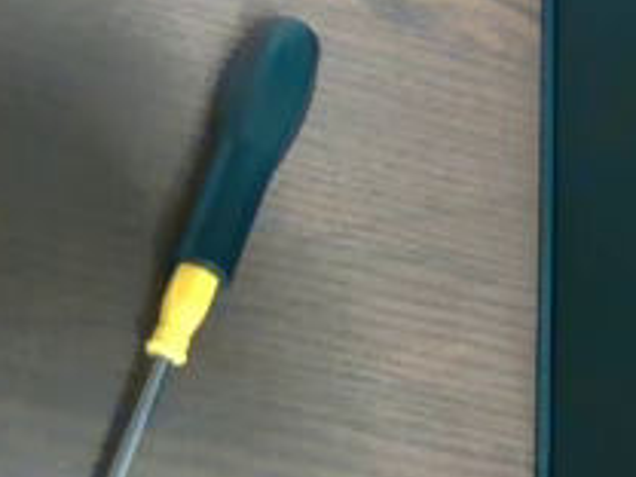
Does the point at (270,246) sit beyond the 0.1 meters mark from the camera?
Yes
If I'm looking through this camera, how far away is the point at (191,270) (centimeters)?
Looks like 24.2 centimeters.
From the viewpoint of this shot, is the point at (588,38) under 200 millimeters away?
No
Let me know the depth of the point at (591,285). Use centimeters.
About 28.3 centimeters.
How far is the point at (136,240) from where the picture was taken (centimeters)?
It's about 25.4 centimeters away.
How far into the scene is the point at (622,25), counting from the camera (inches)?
About 11.8 inches.
